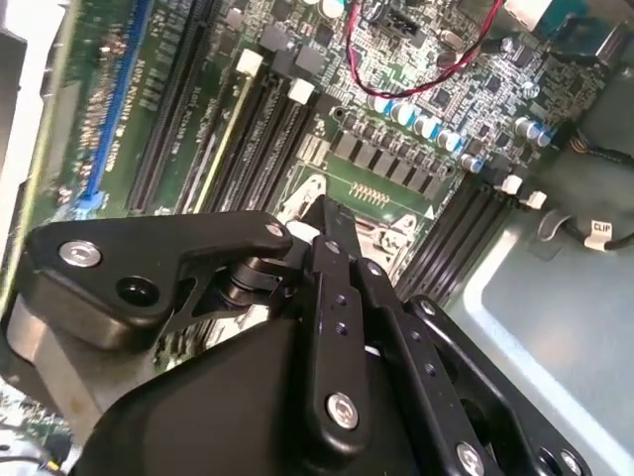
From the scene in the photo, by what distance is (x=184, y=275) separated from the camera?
85 millimetres

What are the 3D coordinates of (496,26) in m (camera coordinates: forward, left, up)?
(0.158, -0.074, 0.086)

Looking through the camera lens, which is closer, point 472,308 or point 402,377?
point 402,377

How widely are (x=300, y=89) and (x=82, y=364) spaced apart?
0.11 metres

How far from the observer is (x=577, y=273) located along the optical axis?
190 mm

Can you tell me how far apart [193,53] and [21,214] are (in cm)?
8.3

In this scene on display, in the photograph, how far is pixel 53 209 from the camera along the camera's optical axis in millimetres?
107

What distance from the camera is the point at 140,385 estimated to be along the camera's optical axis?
2.53 inches

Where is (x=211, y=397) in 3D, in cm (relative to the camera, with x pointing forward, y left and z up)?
(6.2, 1.7, -2.6)

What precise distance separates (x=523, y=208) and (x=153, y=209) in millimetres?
181

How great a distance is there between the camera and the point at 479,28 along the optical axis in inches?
6.50

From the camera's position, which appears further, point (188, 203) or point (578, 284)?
point (578, 284)

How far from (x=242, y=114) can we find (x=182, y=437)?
12.6cm

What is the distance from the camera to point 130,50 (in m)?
0.13

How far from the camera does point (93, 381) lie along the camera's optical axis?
61mm

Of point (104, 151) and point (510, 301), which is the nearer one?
point (104, 151)

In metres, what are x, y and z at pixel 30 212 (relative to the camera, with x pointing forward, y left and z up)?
(0.088, 0.065, 0.006)

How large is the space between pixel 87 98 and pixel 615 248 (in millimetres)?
210

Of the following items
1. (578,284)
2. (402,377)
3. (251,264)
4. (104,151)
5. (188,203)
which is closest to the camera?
(402,377)

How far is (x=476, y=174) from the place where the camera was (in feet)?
0.63

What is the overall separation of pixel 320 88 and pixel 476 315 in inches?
6.20

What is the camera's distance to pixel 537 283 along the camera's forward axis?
20.6cm

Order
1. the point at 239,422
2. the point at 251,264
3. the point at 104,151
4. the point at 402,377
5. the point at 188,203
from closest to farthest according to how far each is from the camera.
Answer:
the point at 239,422 < the point at 402,377 < the point at 251,264 < the point at 104,151 < the point at 188,203
